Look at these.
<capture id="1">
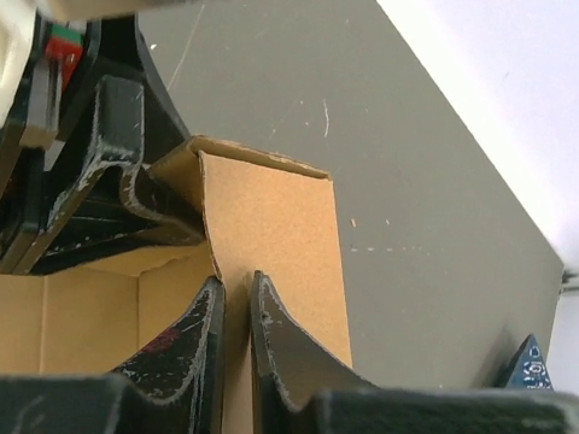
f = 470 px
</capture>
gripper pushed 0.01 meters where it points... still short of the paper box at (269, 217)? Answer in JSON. {"estimate": true}
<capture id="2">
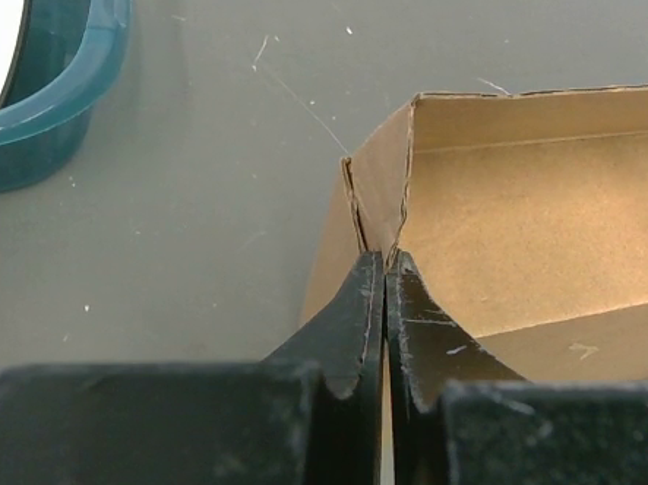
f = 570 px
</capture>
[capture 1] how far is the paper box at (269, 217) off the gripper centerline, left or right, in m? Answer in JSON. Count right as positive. {"right_m": 0.010}
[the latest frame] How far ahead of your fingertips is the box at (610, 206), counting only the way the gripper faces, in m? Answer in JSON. {"estimate_m": 0.032}
